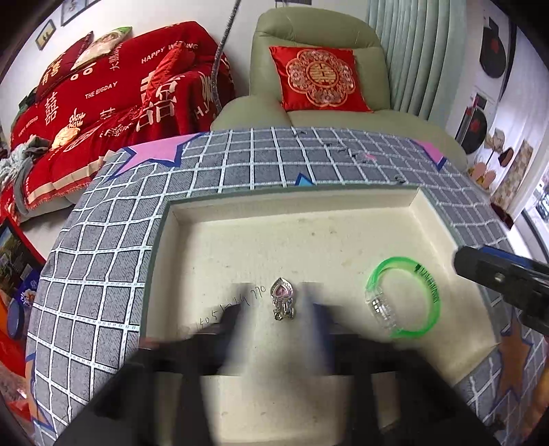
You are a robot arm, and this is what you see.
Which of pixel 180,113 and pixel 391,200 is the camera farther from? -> pixel 180,113
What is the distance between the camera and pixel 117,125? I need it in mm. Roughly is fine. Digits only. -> 670
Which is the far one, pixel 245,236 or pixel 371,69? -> pixel 371,69
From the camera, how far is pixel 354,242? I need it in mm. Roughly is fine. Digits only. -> 198
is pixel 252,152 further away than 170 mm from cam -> Yes.
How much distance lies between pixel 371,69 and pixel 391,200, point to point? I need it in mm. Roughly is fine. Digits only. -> 1071
